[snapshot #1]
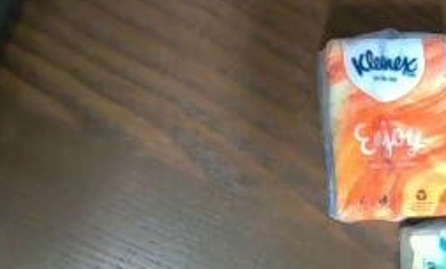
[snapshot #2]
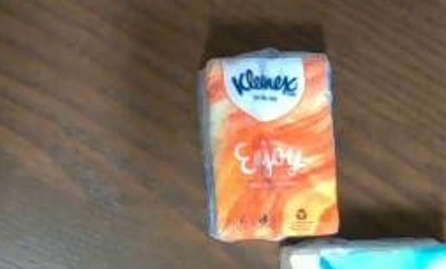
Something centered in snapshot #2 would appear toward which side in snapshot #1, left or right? right
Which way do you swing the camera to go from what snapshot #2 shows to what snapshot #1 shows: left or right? left
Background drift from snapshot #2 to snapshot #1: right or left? right
